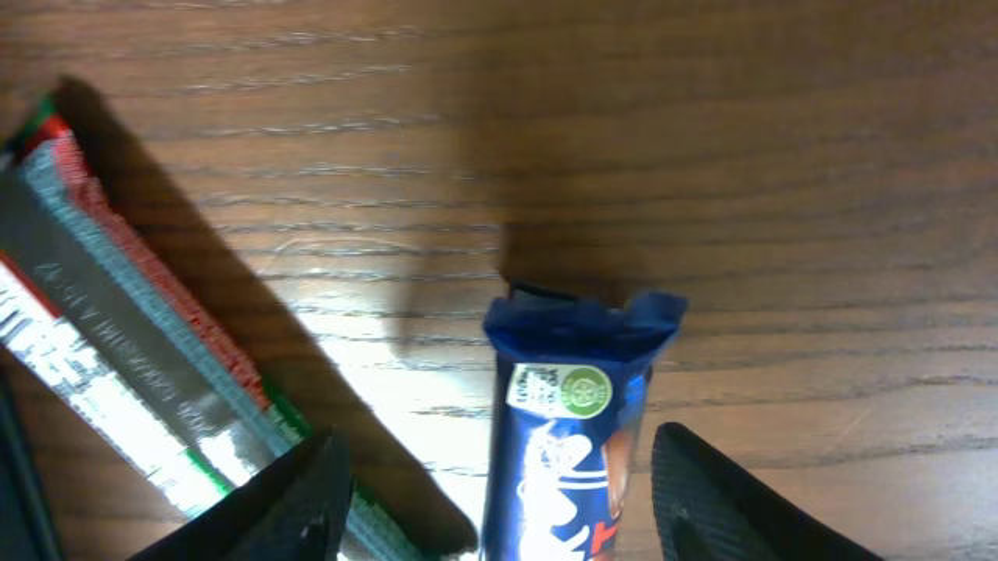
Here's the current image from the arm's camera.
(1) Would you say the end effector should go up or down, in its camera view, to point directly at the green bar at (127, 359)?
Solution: up
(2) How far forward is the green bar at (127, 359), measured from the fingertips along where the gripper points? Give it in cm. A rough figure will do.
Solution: 1
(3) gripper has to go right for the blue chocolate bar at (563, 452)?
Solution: Yes
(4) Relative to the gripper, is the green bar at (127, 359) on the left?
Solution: Yes
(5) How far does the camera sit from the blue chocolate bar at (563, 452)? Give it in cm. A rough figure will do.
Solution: 10
